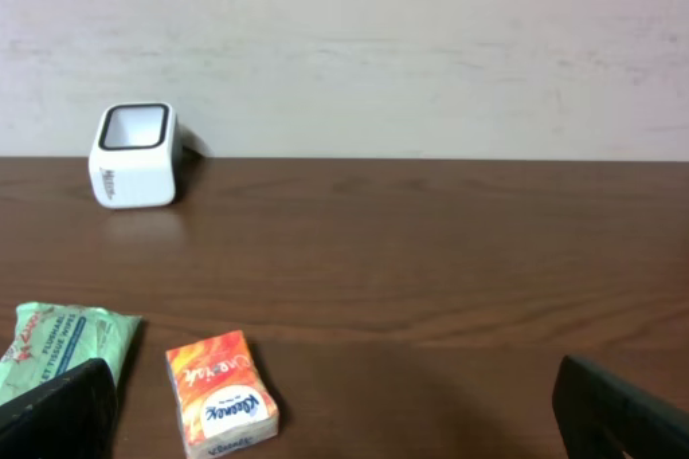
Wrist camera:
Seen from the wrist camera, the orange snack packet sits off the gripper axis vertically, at 11.4 centimeters down.
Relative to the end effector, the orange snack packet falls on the left.
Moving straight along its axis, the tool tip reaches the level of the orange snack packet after 10.9 centimeters.
